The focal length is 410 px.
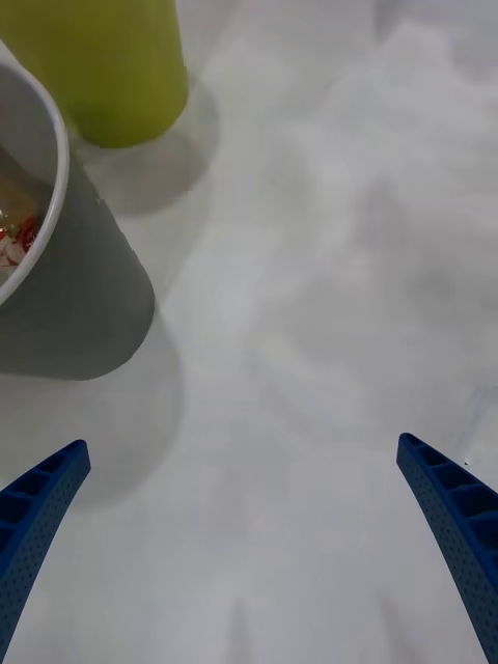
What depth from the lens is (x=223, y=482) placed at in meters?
0.388

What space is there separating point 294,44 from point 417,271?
13.12 inches

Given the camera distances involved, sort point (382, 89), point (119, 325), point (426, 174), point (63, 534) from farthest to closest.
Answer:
1. point (382, 89)
2. point (426, 174)
3. point (63, 534)
4. point (119, 325)

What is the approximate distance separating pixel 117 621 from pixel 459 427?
361 mm

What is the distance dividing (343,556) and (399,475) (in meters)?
0.088

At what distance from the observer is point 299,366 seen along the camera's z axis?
408 mm

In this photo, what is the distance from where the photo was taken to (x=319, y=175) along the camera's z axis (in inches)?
18.01

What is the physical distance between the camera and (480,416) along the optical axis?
1.245 feet

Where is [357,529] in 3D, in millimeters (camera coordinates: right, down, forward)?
(99, 177, 367)

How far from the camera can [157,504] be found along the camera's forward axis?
38.9 cm

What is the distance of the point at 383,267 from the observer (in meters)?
0.424

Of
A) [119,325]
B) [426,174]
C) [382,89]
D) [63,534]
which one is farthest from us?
[382,89]

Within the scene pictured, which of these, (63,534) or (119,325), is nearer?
(119,325)

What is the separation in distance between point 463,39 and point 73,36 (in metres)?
0.441

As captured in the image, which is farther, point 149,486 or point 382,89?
point 382,89

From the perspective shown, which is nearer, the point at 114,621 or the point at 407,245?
the point at 114,621

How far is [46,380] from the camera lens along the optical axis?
0.431m

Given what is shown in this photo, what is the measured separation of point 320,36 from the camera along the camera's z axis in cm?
50.6

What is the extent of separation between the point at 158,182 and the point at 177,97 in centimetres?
10.4

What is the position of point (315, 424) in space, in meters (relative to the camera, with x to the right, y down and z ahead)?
(0.066, 0.087, 0.392)

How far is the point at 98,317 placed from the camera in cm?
31.4

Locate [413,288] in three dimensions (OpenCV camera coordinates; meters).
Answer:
(0.169, -0.046, 0.415)

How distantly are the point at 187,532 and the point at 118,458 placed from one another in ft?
0.322
